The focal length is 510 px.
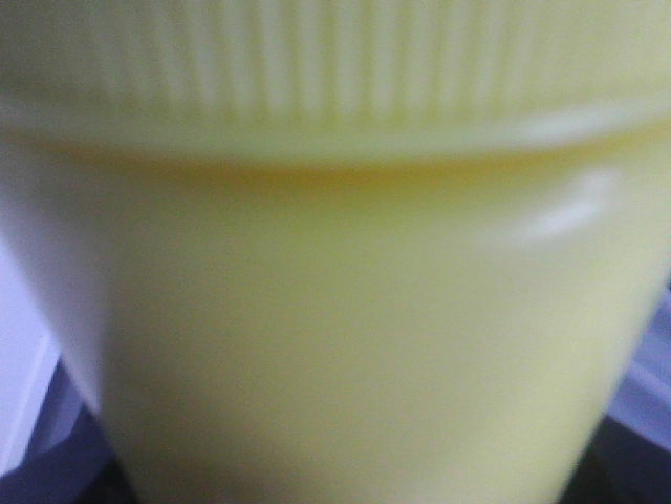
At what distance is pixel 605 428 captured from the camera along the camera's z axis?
0.319ft

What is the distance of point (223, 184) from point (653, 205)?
0.266 meters

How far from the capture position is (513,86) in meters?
0.203

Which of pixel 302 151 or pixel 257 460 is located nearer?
pixel 257 460

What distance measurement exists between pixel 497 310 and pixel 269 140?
0.083 meters

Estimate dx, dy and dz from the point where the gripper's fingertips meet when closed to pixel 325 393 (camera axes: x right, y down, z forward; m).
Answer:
(-0.004, 0.001, -0.005)

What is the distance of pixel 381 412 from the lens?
11.2cm

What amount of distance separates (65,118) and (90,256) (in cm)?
6.1

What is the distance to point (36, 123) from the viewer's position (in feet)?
0.593

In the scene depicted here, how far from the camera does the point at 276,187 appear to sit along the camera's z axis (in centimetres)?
14.3

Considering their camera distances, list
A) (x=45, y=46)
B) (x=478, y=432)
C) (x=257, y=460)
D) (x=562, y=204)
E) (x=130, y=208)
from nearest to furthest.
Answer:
1. (x=478, y=432)
2. (x=257, y=460)
3. (x=130, y=208)
4. (x=45, y=46)
5. (x=562, y=204)

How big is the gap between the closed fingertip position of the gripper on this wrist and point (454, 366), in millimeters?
28

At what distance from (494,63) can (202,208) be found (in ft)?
0.413

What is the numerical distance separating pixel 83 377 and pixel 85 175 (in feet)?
0.221

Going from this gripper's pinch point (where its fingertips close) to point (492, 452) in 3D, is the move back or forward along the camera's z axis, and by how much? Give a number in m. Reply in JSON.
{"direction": "back", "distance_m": 0.045}

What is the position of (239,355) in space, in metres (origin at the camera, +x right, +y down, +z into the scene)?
(-0.021, 0.026, 0.116)

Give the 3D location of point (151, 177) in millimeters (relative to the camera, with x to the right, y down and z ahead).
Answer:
(-51, -17, 146)

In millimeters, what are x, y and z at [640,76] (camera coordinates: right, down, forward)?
(143, -76, 242)

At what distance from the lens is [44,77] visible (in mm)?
172

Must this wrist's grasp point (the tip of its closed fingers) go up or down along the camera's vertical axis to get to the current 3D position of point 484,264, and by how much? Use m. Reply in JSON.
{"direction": "up", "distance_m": 0.025}

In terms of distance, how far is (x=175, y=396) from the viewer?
4.57 inches

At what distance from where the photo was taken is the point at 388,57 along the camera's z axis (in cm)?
17.0

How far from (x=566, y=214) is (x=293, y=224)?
0.110 m

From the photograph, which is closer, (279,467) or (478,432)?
(478,432)

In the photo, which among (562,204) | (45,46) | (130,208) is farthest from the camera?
(562,204)

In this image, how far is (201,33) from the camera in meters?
0.157

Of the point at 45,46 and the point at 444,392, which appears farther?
the point at 45,46
